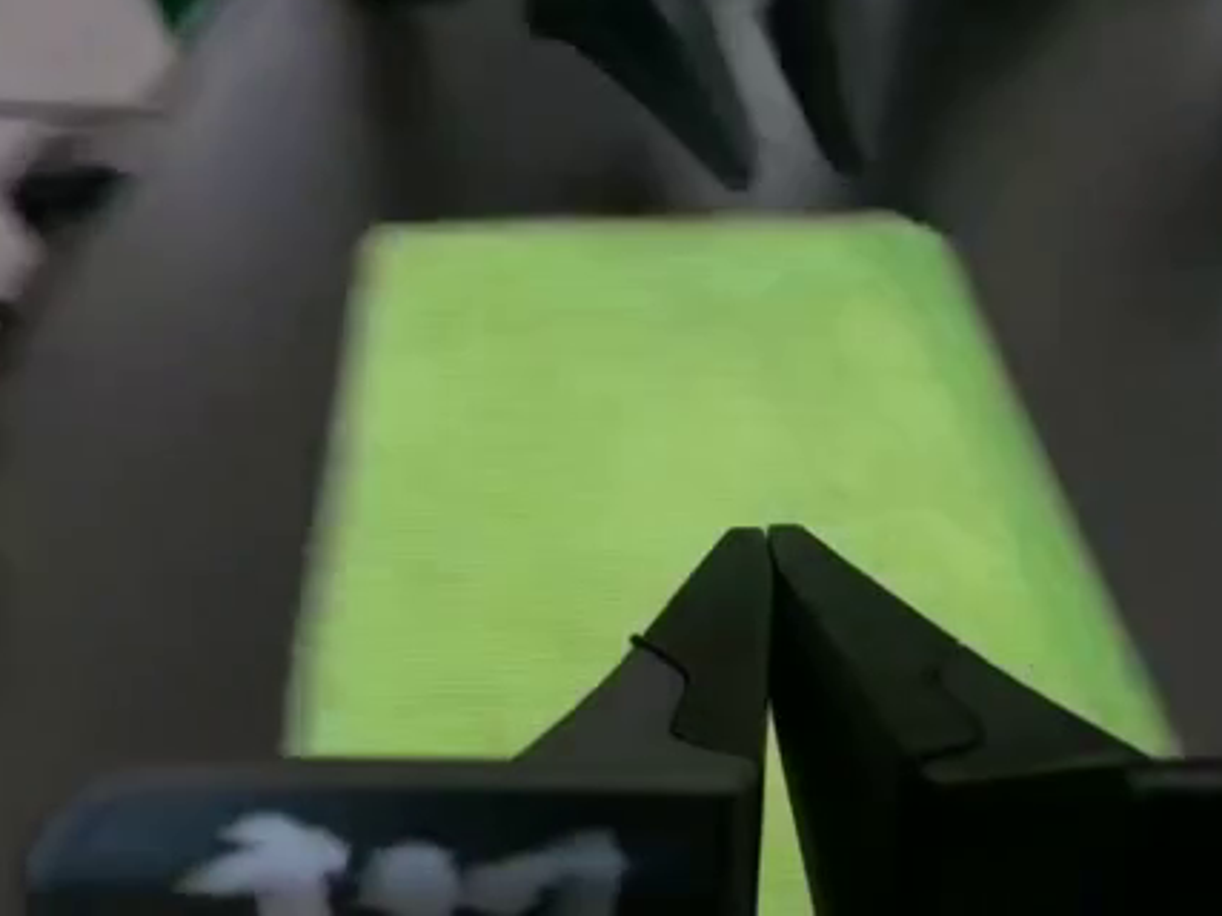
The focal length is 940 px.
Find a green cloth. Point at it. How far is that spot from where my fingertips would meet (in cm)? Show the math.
Where the fingertips would meet: at (765, 567), depth ≈ 10.9 cm
Green cloth: at (639, 385), depth ≈ 23.0 cm
Ahead = object depth - fingertip depth = 23.0 - 10.9 = 12.1 cm
Right of the fingertips ≈ -1.9 cm
Down from the fingertips ≈ -2.4 cm
Straight-line distance = sqrt(ahead^2 + right^2 + down^2) = sqrt(12.1^2 + (-1.9)^2 + (-2.4)^2) = 12.5 cm
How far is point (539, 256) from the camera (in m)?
0.26
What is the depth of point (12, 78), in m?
1.86
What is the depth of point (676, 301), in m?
0.25
